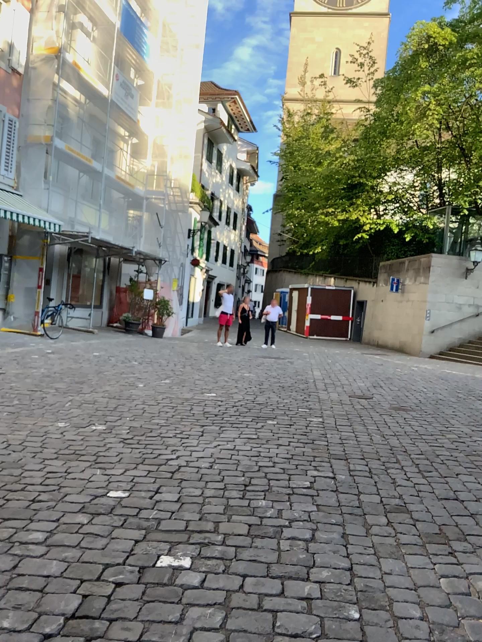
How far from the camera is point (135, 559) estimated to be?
2416 mm

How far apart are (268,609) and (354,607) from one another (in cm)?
35

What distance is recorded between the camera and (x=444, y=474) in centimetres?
401

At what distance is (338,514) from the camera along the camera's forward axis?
310 cm

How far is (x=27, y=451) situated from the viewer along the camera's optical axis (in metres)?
3.85

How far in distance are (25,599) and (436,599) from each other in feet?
5.48

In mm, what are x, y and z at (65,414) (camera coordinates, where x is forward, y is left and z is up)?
(4902, 1592, -910)

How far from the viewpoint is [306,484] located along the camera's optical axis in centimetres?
359

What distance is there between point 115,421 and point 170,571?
2.60 meters

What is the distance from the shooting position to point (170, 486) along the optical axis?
3.36 meters

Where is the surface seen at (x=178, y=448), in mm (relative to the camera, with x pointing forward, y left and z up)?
(4164, 478, -1045)

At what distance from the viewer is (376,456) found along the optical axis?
434 cm

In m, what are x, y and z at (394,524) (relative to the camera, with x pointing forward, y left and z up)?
(3.03, -0.87, -1.18)

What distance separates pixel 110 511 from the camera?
2920 mm

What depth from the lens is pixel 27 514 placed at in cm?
283
